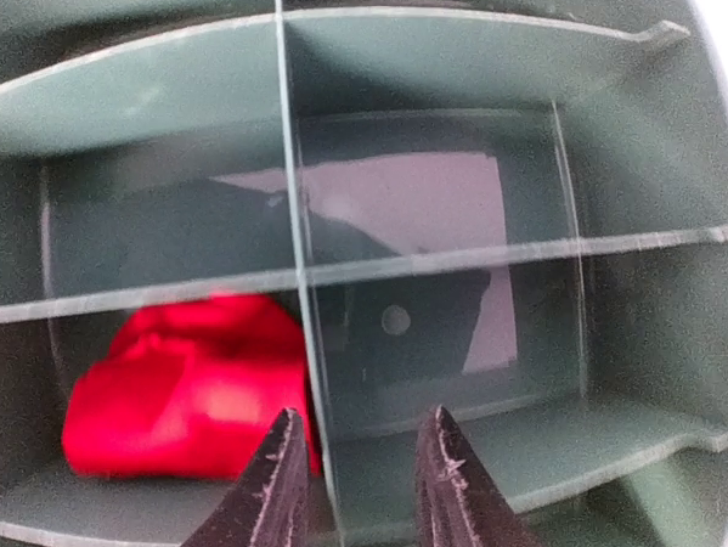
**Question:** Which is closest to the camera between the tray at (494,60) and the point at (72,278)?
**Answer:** The tray at (494,60)

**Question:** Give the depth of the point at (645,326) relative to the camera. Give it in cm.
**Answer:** 12.3 cm

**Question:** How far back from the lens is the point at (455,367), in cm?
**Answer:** 15.1 cm

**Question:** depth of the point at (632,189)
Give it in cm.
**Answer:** 12.2 cm

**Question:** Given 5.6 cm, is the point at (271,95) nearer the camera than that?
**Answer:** No

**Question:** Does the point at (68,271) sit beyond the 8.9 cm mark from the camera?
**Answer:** Yes

